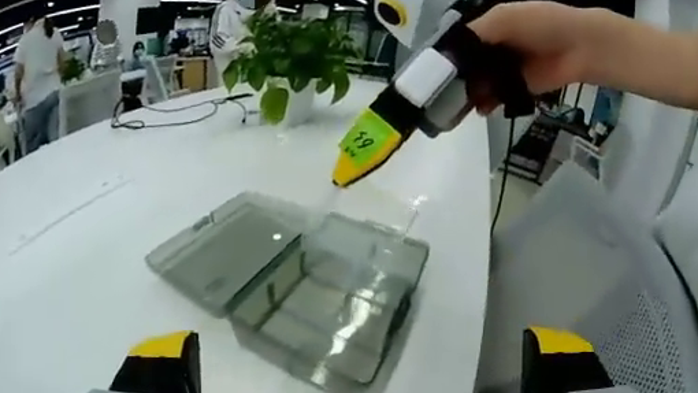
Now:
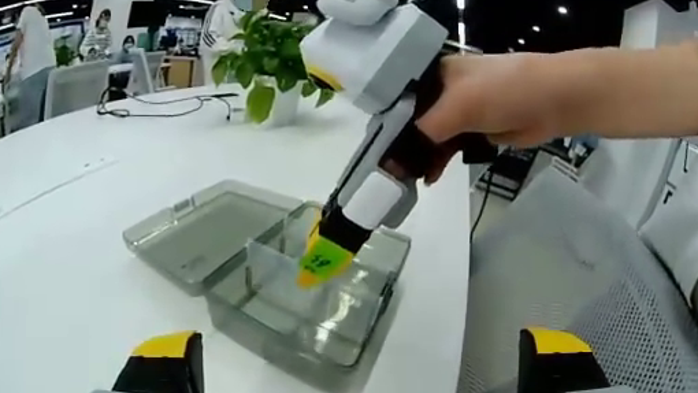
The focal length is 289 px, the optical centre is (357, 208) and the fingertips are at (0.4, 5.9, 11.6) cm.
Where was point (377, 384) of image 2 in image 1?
out of view
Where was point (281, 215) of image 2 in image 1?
[299, 228]
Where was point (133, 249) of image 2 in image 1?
[156, 272]
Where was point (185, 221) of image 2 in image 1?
[205, 239]
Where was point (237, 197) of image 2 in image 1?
[256, 210]
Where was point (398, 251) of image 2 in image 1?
[417, 259]
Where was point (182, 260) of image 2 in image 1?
[206, 281]
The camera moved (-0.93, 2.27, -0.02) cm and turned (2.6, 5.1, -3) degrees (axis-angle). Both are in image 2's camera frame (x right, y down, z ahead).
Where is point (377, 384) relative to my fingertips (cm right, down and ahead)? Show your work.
Same point in image 1: out of view, so can't triangulate
Depth ≈ 18.3 cm
Right of the camera ≈ 1.4 cm
Down from the camera ≈ 12.9 cm
From the fingertips = (right, down, depth) - fingertips = (1.4, 12.9, 18.3) - (0.4, 5.9, 11.6) = (1.0, 7.0, 6.7) cm
Would the fingertips close on that exact spot? no
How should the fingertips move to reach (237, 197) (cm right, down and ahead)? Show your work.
Same point in image 1: (256, 210)
Lens distortion: small
Corrected for the turn = (256, 210) rotated by (-2.6, -5.1, 3) degrees = (226, 217)
Parallax in y = 217 - 197 = 20 px
Pixels from centre = 217 - 208 = 9 px
Depth = (focal length · move down - pixels from centre · move ahead) / parallax = (289 · 2.27 - 9 · (-0.02)) / 20 = (656.03 - (-0.18)) / 20 = 656.21 / 20 = 32.8 cm
Right of the camera ≈ -14.5 cm
Down from the camera ≈ -1.2 cm
From the fingertips = (right, down, depth) - fingertips = (-14.5, -1.2, 32.8) - (0.4, 5.9, 11.6) = (-14.9, -7.1, 21.2) cm
Would the fingertips close on that exact spot? no
